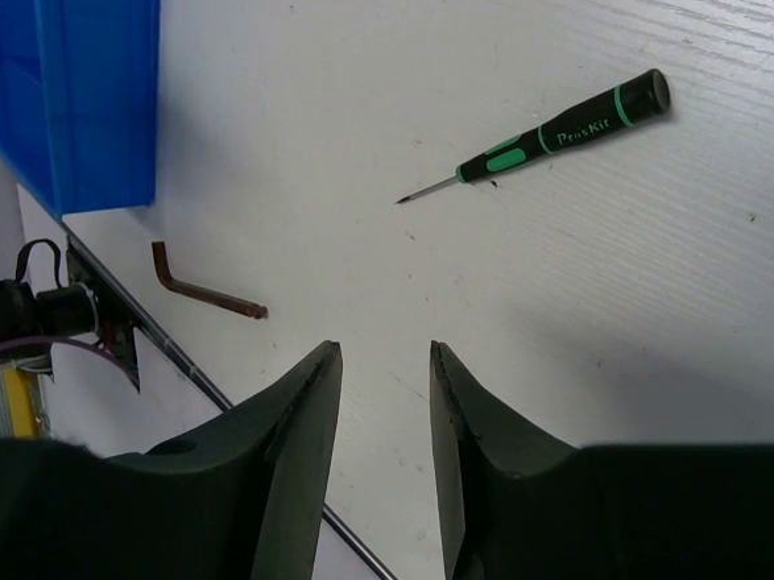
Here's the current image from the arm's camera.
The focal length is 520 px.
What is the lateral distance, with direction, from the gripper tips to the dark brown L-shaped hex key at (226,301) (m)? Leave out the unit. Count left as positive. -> 0.148
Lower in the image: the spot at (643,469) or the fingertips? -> the spot at (643,469)
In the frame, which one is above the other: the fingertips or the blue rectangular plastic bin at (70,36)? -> the blue rectangular plastic bin at (70,36)
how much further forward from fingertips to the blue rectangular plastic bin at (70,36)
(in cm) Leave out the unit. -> 30.4
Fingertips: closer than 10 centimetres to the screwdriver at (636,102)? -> no
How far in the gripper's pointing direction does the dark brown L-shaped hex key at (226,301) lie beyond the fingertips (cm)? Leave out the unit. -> 18.9
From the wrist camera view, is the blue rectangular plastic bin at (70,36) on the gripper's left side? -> yes
